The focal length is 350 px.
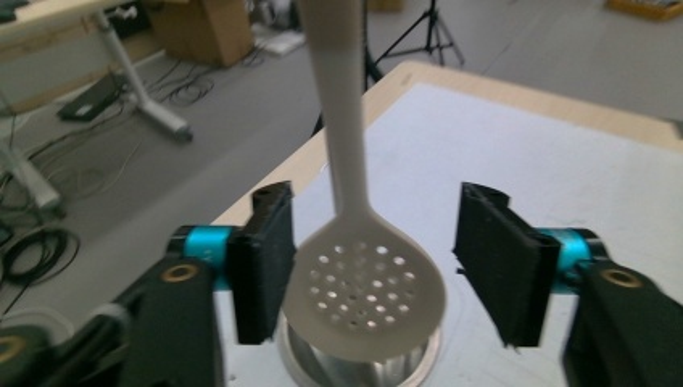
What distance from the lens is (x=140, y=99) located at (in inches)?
67.85

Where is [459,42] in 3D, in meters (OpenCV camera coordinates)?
(0.714, -0.912, 2.106)

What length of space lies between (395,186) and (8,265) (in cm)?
146.0

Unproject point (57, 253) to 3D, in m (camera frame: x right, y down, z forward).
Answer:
(-1.003, 0.213, 1.222)

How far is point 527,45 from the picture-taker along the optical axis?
202.8cm

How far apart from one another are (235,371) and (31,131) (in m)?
2.148

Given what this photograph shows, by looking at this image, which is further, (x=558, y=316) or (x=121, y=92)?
(x=121, y=92)

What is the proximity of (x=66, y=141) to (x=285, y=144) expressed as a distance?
43.34 inches

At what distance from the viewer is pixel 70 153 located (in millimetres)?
1609

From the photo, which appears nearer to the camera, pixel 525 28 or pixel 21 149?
pixel 21 149

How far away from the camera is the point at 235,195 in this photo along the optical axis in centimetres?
135.0

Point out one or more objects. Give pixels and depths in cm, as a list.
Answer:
- slotted spoon [363, 286]: 18.9 cm

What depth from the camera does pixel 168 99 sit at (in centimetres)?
187.6

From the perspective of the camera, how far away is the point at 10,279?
3.813ft

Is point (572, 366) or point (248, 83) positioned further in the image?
point (248, 83)

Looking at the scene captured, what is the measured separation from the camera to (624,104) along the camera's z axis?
5.195ft

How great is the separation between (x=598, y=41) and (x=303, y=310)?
2539 mm

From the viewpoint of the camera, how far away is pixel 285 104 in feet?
5.783
